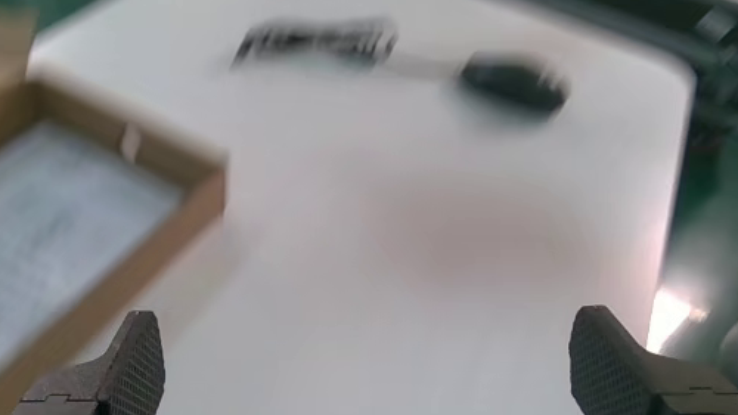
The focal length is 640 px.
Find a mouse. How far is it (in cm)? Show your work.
Position in the image: (508, 80)
Endpoints: (464, 67), (566, 95)
Size in the image = √((566 − 464)² + (95 − 67)²) = 106 px
True size ≈ 10.3 cm
Depth = focal length × true size / size in the image = 640 × 10.3 / 106 = 62.2 cm
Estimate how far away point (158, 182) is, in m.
0.497
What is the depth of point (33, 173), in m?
0.490
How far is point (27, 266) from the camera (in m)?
0.433
